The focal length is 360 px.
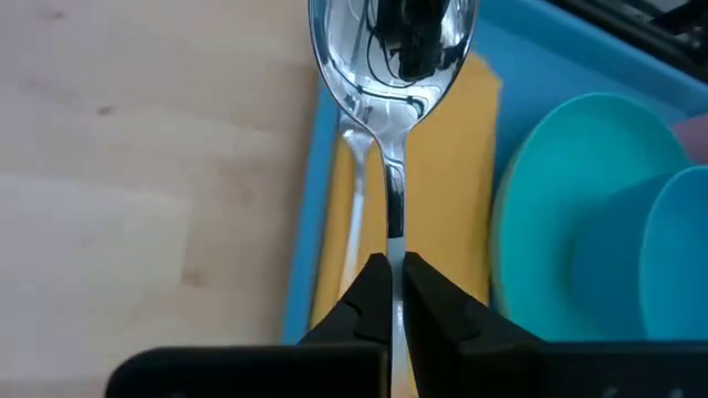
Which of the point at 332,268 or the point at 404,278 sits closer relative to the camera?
the point at 404,278

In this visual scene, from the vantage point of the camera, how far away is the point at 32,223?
174 millimetres

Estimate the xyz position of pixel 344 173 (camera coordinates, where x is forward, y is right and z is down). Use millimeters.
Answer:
(218, -7, -18)

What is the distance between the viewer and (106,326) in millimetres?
180

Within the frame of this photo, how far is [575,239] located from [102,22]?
361mm

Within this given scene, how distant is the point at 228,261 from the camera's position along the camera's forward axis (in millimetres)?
203

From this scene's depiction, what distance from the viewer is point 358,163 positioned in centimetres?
22.4

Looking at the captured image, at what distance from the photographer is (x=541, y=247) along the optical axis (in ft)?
0.928

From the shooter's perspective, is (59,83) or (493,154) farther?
(493,154)

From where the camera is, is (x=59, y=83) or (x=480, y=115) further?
(x=480, y=115)

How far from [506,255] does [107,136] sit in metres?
0.267

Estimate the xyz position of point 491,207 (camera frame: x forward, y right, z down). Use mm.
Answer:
(269, 101, 3)

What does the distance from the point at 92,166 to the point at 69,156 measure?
0.011m

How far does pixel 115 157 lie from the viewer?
18.9cm

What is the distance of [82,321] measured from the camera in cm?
17.6

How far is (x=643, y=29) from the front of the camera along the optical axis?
0.339 meters

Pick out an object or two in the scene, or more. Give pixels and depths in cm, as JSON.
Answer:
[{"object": "metal spoon", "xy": [393, 66], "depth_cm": 9.5}, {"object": "fork", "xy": [355, 216], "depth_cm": 22.1}]

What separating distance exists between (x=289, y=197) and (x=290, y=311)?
67 mm
